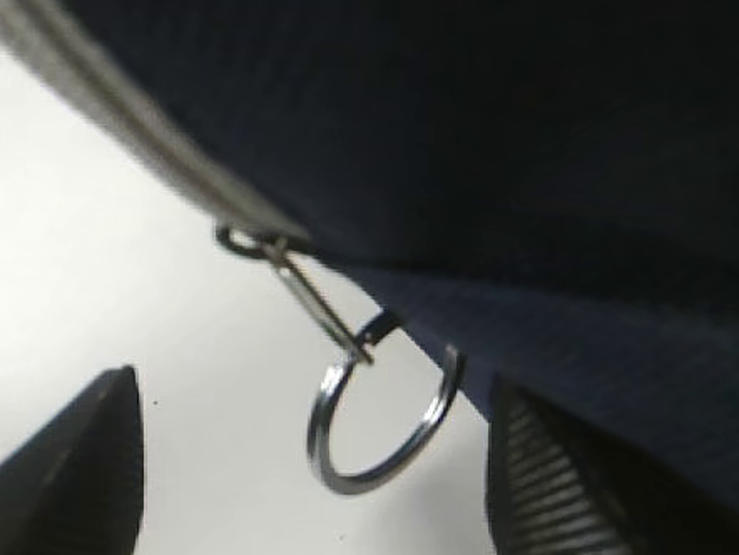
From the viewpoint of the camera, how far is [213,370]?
22.2 cm

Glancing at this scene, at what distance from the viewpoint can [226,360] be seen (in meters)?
0.222

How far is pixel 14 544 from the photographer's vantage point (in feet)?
0.242

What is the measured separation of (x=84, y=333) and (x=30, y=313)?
1.10 inches

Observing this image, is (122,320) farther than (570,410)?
Yes

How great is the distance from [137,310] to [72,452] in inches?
6.32

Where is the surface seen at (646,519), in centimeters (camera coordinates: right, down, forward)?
(2.6, 2.3, 8.1)

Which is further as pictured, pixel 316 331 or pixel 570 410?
pixel 316 331

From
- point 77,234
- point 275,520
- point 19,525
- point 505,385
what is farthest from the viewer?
point 77,234

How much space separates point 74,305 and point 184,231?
42 millimetres

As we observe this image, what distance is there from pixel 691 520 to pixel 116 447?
64 millimetres

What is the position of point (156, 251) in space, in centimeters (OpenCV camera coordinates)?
(-6.8, -0.8, 25.7)

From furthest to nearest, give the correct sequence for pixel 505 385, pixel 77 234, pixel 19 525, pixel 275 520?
pixel 77 234 > pixel 275 520 > pixel 505 385 > pixel 19 525

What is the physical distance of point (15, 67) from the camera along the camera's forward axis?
1.189 feet

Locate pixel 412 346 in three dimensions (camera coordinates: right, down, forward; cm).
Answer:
(1.0, 1.7, 20.2)

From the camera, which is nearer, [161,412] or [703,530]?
[703,530]

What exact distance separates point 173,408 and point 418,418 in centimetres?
7.0

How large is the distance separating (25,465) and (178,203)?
0.186 metres

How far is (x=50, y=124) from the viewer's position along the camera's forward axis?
32.4 cm

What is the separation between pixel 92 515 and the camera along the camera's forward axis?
9.2 centimetres

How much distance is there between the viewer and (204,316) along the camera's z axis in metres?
0.234

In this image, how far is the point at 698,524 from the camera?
0.262ft

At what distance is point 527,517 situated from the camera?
104 millimetres
